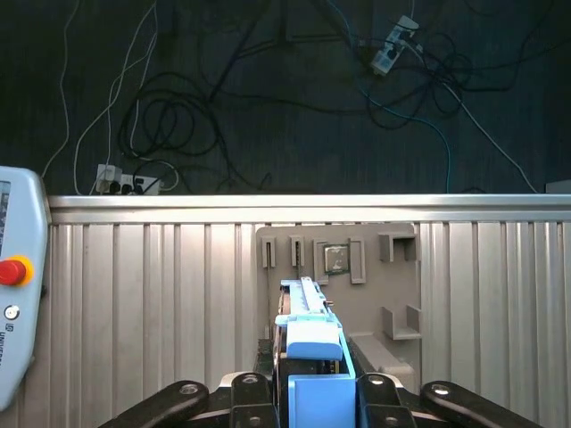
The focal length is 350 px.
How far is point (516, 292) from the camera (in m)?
0.471
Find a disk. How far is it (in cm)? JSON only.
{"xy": [308, 325], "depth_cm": 13.1}
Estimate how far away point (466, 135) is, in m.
1.300
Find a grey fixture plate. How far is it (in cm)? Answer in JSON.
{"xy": [357, 268], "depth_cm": 44.9}
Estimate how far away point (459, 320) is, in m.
0.467
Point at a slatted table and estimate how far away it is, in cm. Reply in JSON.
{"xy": [144, 304], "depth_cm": 45.8}
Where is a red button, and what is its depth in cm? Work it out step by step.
Position in the image: (13, 268)
Edges: (13, 260), (13, 284)
Span in the image = 284 − 260 = 24 px
True span ≈ 2.8 cm
Distance from the camera = focal length × true span ÷ span in the image = 350 × 2.8 ÷ 24 = 40.8 cm
